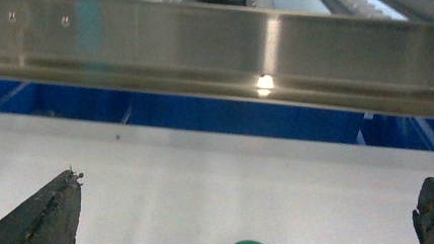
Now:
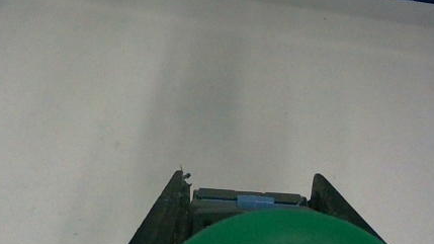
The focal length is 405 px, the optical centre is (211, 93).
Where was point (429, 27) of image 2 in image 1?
[374, 167]
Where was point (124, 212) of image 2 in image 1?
out of view
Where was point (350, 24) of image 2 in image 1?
[309, 169]
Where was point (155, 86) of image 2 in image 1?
[149, 234]
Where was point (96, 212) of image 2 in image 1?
out of view
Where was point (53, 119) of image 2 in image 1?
out of view
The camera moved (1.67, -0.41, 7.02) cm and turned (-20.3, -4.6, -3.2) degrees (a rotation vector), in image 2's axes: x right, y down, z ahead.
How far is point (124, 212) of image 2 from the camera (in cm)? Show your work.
Match in image 1: out of view, so can't triangulate
Estimated depth ≈ 27.3 cm
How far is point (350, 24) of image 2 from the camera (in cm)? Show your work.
Match in image 1: (309, 169)
Lens distortion: small
Without the rotation = (309, 169) rotated by (20.3, 4.6, 3.2) degrees = (343, 30)
Shift in x = 343 - 350 = -7 px, too small to triangulate
Estimated depth ≈ 39.7 cm
